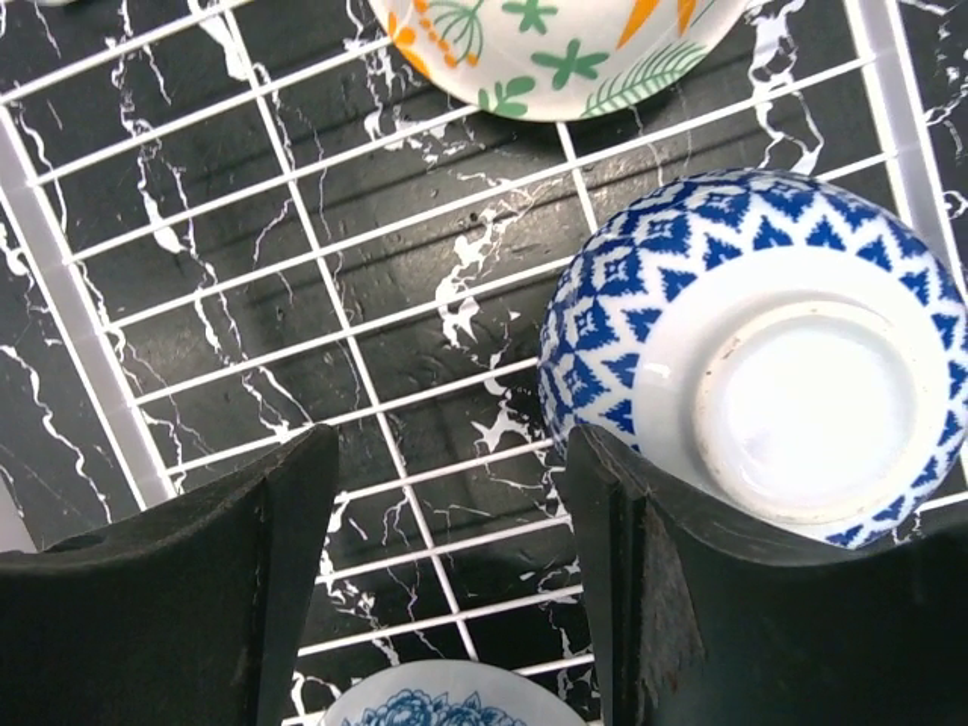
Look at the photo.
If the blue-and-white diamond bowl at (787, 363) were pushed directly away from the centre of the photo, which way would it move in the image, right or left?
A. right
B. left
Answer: A.
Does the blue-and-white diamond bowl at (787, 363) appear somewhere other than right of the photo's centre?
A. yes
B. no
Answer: B.
